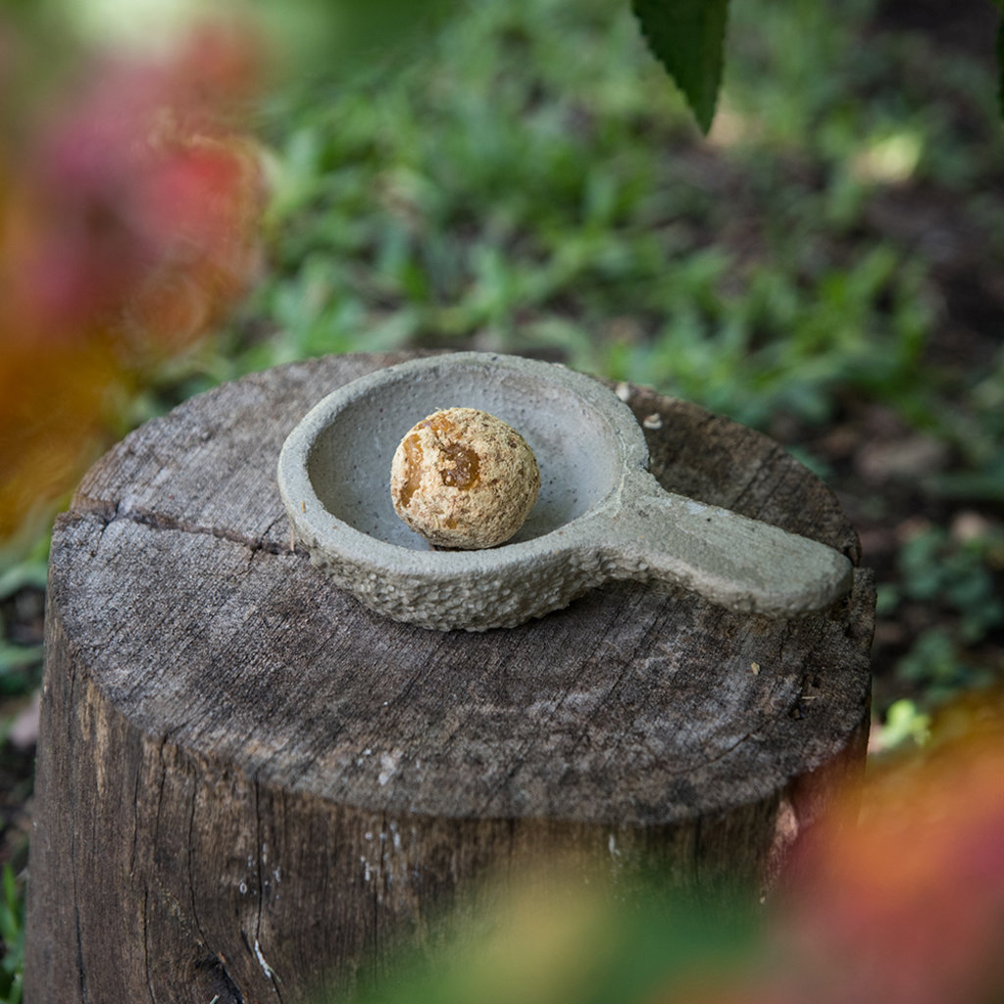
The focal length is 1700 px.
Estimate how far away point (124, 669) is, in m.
0.44
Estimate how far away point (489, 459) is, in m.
0.44
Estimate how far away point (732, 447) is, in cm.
52.0
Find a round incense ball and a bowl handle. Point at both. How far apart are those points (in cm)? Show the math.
Round incense ball: pixel (464, 478), depth: about 44.2 cm
Bowl handle: pixel (718, 552), depth: about 42.0 cm
Difference in the image plane: about 6.6 cm
Depth difference = 44.2 - 42.0 = 2.2 cm
Distance = sqrt(difference in the image plane^2 + depth difference^2) = sqrt(6.6^2 + 2.2^2) = 7.0 cm
